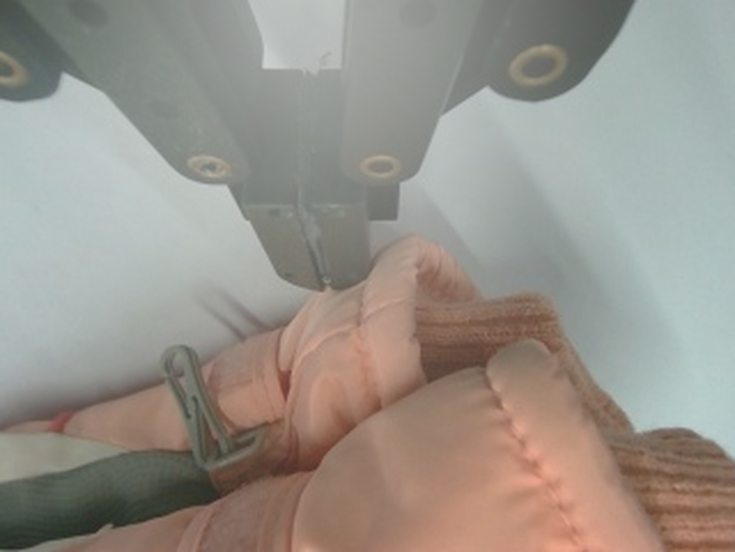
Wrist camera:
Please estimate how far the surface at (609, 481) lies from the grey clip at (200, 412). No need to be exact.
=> 7 centimeters.
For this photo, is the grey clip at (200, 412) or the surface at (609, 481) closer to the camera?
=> The surface at (609, 481).
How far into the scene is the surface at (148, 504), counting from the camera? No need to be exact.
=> 12 centimeters.
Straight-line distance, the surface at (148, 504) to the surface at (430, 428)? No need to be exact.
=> 8 centimeters.
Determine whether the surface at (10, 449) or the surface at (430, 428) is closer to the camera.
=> The surface at (430, 428).
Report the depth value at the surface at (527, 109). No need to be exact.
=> 12 centimeters.
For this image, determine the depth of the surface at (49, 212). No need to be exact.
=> 11 centimeters.
